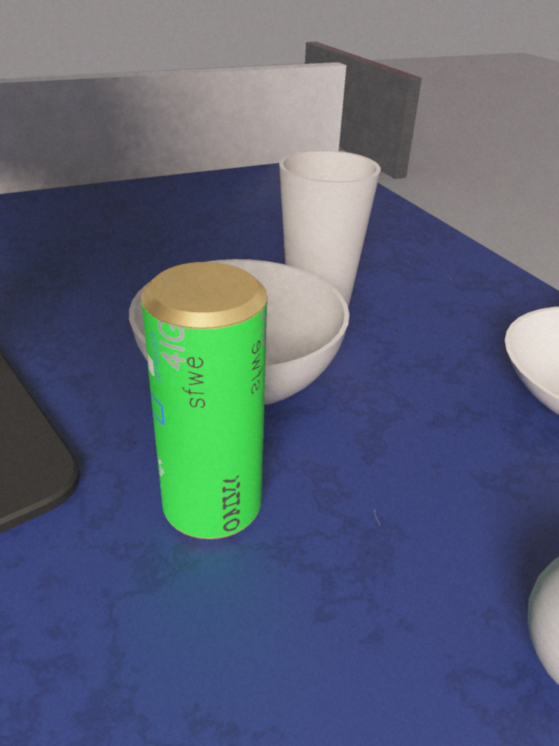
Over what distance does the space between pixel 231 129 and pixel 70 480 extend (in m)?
0.577

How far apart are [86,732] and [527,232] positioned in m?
2.384

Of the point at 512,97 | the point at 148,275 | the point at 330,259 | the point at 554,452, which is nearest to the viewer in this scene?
the point at 554,452

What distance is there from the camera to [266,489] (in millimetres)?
354

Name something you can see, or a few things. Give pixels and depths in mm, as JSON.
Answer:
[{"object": "cup", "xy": [327, 213], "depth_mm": 451}]

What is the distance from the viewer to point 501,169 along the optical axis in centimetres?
291.3

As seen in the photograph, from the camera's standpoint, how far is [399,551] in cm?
32.3

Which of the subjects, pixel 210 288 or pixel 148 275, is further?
pixel 148 275

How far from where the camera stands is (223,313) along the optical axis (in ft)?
0.815

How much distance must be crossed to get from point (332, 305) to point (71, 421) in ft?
0.614

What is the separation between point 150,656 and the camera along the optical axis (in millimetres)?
272

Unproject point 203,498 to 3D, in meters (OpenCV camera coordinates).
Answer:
(-0.036, 0.060, 0.302)

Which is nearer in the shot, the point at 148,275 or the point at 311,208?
the point at 311,208

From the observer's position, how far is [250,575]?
308 millimetres

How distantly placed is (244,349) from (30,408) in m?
0.192

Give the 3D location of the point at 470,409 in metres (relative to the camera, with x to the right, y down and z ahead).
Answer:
(0.127, 0.024, 0.420)

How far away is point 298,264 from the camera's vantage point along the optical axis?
488 mm

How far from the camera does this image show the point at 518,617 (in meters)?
0.294
